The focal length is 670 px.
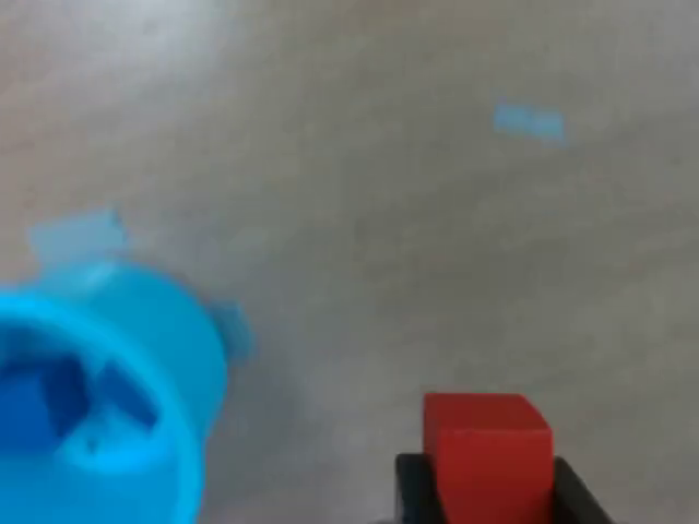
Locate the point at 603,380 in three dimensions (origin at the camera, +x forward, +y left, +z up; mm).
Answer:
(245, -93, -42)

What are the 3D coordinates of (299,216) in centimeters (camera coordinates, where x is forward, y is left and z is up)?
(23.2, 1.7, 1.7)

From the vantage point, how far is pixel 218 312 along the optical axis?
0.795 feet

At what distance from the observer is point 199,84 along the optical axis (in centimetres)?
22.1

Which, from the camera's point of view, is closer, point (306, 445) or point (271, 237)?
point (271, 237)

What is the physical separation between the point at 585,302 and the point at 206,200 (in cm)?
13.8

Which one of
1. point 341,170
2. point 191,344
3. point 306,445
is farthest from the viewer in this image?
point 306,445

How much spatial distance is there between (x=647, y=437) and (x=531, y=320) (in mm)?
64

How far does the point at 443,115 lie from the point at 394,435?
12.0 cm

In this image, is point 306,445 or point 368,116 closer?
point 368,116

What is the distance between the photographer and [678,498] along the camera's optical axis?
0.26m

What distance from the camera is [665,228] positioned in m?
0.23

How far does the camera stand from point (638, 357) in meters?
0.24

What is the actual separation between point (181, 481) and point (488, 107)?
14.7 centimetres

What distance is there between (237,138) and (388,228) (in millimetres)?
60

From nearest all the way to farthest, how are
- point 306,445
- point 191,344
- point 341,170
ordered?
point 191,344, point 341,170, point 306,445

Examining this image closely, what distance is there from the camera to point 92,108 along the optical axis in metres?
0.22

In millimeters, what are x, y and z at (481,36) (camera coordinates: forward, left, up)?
(214, -42, 72)

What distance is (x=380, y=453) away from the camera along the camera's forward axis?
25.6 cm

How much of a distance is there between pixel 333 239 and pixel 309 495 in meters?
0.10

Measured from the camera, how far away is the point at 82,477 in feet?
0.81

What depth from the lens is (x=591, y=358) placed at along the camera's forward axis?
24.3 centimetres
